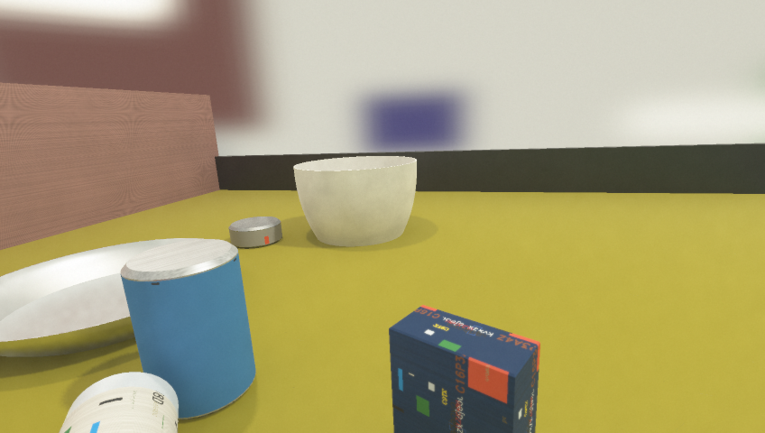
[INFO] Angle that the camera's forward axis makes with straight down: 76 degrees
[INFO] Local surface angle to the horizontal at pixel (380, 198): 83 degrees
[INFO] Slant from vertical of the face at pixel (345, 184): 3 degrees
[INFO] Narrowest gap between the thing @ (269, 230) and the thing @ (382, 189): 4 centimetres
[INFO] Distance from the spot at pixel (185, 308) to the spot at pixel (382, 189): 37 centimetres
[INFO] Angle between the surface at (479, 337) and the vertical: 90 degrees
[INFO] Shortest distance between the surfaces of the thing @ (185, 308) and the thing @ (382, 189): 27 centimetres
